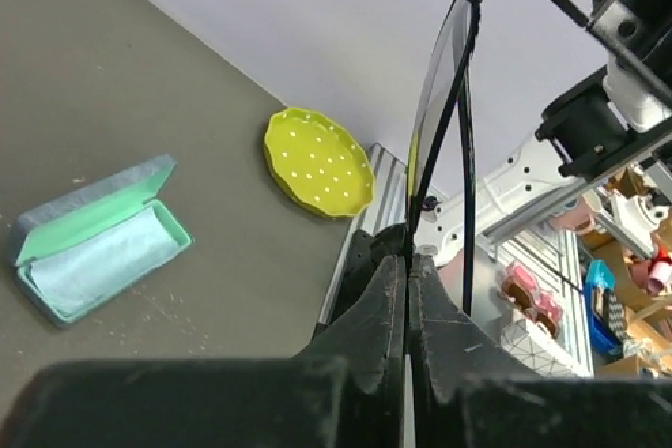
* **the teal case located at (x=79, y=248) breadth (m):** 0.159
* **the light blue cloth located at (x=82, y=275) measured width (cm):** 5.9
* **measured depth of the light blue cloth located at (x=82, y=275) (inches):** 19.9
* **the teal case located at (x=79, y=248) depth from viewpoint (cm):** 50.9
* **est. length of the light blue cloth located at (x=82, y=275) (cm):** 13.8
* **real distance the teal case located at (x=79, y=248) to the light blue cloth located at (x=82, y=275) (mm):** 27
